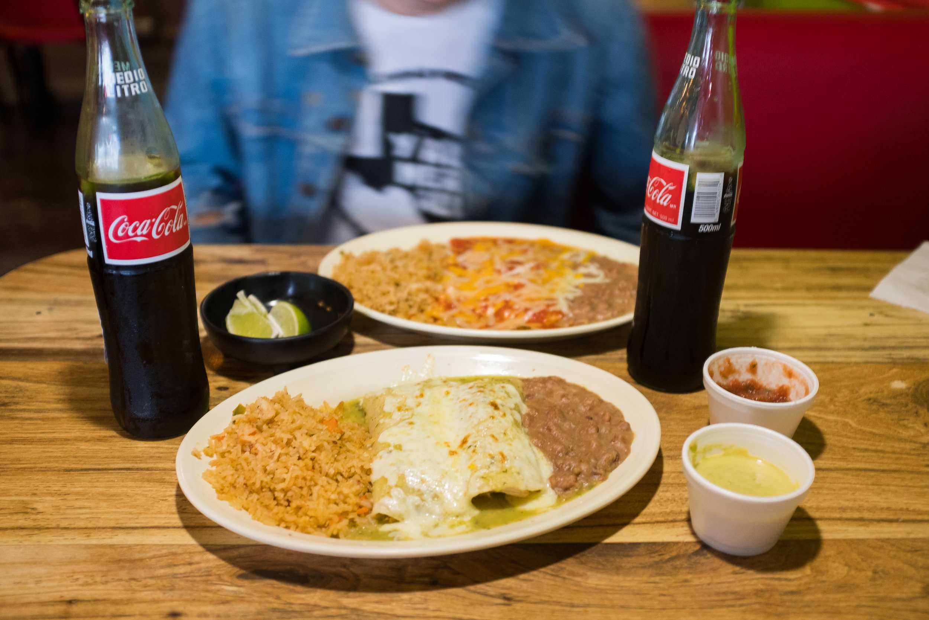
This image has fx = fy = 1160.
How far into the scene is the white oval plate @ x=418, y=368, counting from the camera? That's 830 millimetres.
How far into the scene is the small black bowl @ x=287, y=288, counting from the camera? That's 926 millimetres.
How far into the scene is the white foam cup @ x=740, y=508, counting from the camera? That's 658 millimetres.
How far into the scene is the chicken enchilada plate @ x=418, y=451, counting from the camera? That's 717 millimetres.
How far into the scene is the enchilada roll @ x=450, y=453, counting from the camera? That's 717 millimetres.
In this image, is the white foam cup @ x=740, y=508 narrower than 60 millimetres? no
